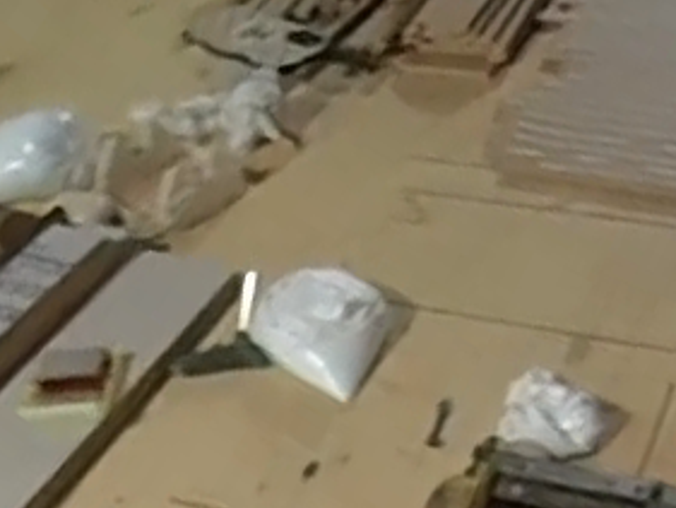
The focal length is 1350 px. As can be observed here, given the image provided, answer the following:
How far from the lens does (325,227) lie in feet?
4.020

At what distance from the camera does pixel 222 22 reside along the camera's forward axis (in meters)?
1.451

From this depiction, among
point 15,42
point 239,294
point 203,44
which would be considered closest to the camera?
point 239,294

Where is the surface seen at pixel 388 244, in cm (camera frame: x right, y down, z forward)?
(4.4, -0.9, 117.5)

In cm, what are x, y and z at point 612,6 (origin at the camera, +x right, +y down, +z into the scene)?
(30.9, -27.9, 149.0)

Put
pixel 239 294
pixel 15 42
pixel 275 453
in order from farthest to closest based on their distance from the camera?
pixel 15 42, pixel 239 294, pixel 275 453

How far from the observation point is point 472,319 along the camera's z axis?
107.8 centimetres

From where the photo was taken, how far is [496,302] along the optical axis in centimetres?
108.1

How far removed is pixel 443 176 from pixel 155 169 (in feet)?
0.932

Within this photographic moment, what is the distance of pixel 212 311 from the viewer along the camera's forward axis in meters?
1.145

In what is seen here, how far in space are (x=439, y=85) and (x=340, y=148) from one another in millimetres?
138

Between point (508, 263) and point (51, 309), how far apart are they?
1.194ft

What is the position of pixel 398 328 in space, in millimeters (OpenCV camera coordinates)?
(49, 60, 1106)

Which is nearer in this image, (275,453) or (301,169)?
(275,453)

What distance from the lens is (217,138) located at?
4.470ft

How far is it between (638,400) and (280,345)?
27.7cm

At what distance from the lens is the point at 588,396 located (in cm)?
97.7

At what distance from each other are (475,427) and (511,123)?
0.405 metres

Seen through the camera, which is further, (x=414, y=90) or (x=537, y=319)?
(x=414, y=90)

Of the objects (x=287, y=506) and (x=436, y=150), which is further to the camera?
(x=436, y=150)

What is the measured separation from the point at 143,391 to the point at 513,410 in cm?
28.9

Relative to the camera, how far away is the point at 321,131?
1.379m

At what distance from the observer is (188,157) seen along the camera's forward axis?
4.414 feet
